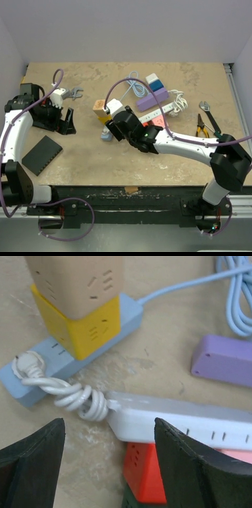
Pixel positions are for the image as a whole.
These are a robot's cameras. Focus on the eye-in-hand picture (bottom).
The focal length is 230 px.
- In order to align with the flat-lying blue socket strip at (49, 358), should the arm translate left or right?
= left
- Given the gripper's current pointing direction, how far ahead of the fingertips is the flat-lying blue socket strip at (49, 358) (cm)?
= 10
